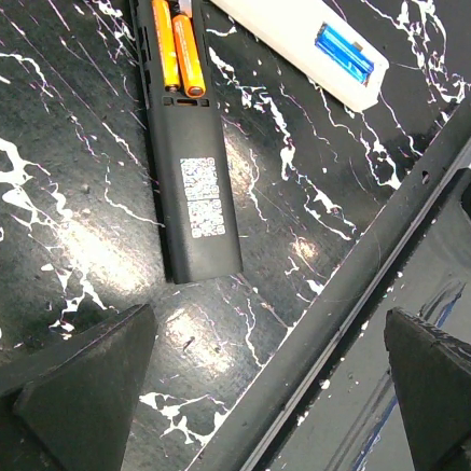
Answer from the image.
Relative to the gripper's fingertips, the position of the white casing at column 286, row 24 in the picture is higher.
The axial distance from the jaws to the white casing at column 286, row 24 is 17.9cm.
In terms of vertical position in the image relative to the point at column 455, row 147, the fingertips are further down.
